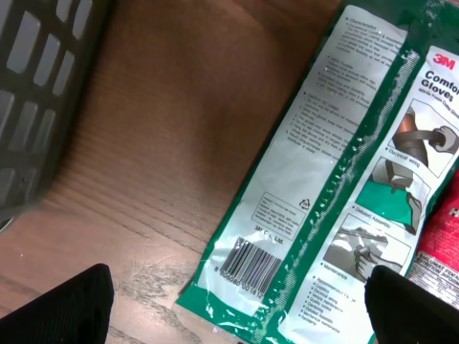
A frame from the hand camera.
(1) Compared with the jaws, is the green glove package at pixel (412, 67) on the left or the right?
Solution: right
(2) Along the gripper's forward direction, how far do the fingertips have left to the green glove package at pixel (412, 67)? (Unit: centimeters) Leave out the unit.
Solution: 16.4
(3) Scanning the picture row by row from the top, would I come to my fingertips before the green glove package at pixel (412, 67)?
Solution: no
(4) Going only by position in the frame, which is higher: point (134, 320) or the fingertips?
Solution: the fingertips
